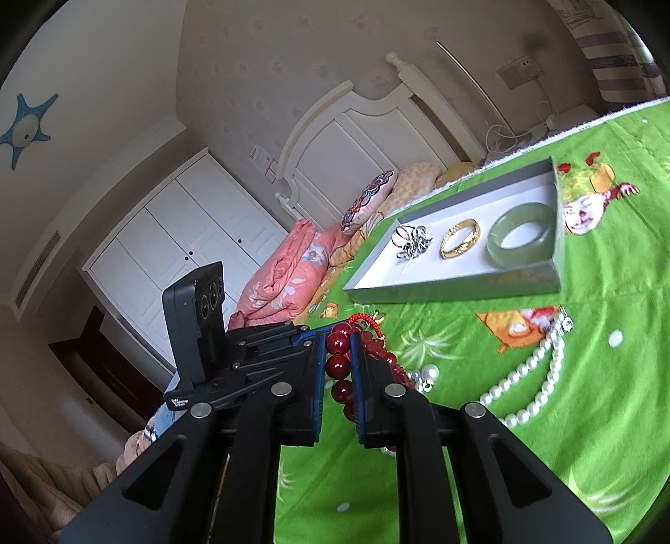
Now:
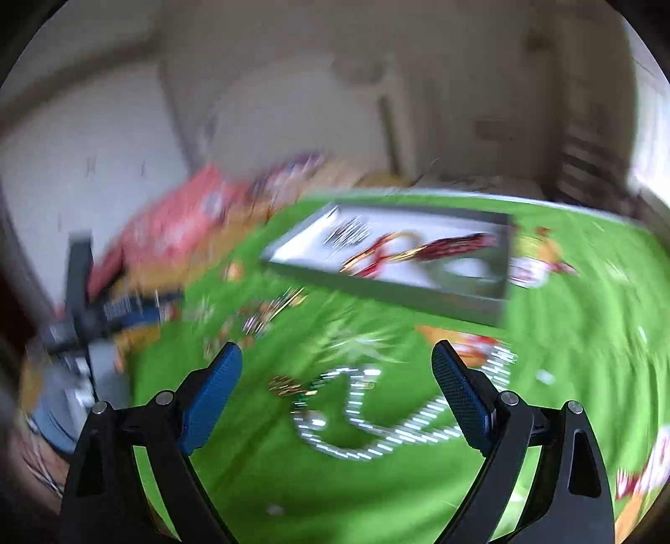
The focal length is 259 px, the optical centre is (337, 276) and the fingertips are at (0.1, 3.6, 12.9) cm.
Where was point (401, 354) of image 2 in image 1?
[461, 348]
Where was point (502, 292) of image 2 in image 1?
[552, 250]
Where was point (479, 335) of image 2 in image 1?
[536, 308]
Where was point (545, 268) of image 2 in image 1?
[603, 200]
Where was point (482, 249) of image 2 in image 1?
[531, 209]
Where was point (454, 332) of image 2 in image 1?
[513, 312]
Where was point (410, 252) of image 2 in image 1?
[468, 240]
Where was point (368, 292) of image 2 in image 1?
[435, 294]
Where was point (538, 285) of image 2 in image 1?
[595, 224]
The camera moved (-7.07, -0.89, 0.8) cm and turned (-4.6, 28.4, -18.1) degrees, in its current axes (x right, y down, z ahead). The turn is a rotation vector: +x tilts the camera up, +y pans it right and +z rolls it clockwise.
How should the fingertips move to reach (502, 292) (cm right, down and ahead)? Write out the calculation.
Same point in image 1: (552, 250)
Lens distortion: too large to triangulate
Depth ≈ 19.7 cm
Right of the camera ≈ 14.8 cm
Down from the camera ≈ 1.4 cm
From the fingertips = (right, down, depth) − fingertips = (14.8, 1.4, 19.7) − (0.1, 3.6, 12.9) = (14.7, -2.2, 6.8) cm
Between the fingers? no
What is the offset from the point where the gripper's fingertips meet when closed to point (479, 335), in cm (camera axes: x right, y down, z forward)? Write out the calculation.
Same point in image 1: (536, 308)
Lens distortion: too large to triangulate
Depth ≈ 18.9 cm
Right of the camera ≈ 11.9 cm
Down from the camera ≈ 4.9 cm
From the fingertips = (right, down, depth) − fingertips = (11.9, 4.9, 18.9) − (0.1, 3.6, 12.9) = (11.8, 1.3, 6.0) cm
Between the fingers? no
